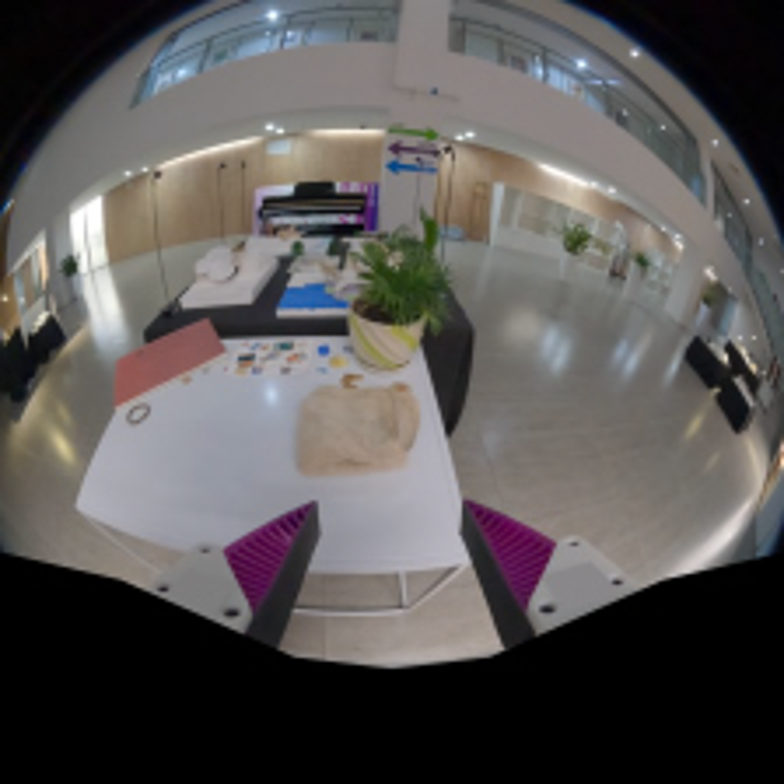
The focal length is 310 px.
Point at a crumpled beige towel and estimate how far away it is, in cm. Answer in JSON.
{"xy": [358, 428], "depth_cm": 56.6}
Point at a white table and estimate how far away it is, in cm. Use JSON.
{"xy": [246, 456], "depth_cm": 51.7}
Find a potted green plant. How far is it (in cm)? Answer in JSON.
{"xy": [400, 288], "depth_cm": 59.5}
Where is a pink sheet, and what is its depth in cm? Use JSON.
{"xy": [166, 362], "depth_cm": 68.2}
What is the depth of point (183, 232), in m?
4.427
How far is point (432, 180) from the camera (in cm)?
299.8
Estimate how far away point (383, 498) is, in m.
0.488
